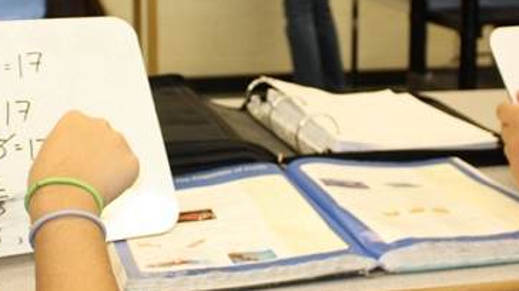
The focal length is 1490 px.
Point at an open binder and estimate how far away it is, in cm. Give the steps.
Location: (361, 120)
Endpoints: (247, 106), (498, 140)
Size in pixels = √((498 - 247)² + (140 - 106)²) = 253 px
Actual size ≈ 29.6 cm
Depth = focal length · actual size / size in pixels = 1490 · 29.6 / 253 = 174.3 cm
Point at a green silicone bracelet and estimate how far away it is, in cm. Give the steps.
Location: (66, 181)
Endpoints: (29, 187), (103, 198)
Size in pixels = √((103 - 29)² + (198 - 187)²) = 75 px
Actual size ≈ 6.1 cm
Depth = focal length · actual size / size in pixels = 1490 · 6.1 / 75 = 121.2 cm
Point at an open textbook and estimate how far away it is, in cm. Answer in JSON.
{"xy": [331, 226], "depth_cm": 141.1}
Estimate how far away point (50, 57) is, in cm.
147.7
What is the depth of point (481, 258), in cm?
135.6
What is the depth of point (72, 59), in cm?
148.5
